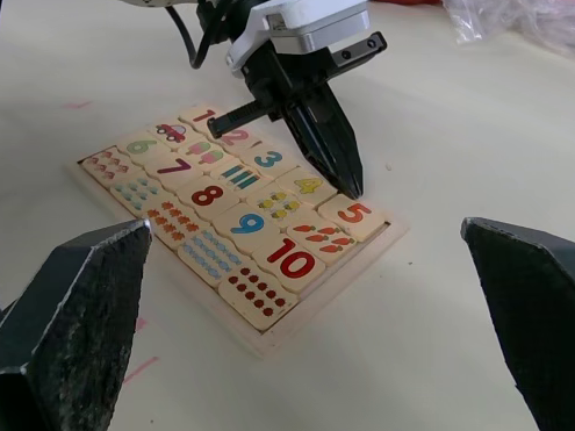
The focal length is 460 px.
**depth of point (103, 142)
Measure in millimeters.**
331 mm

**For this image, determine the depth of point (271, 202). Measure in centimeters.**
29.1 cm

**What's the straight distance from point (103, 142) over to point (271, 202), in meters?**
0.141 m

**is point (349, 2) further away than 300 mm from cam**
no

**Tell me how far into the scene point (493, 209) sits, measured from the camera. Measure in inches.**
12.1 in

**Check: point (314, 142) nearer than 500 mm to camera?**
yes

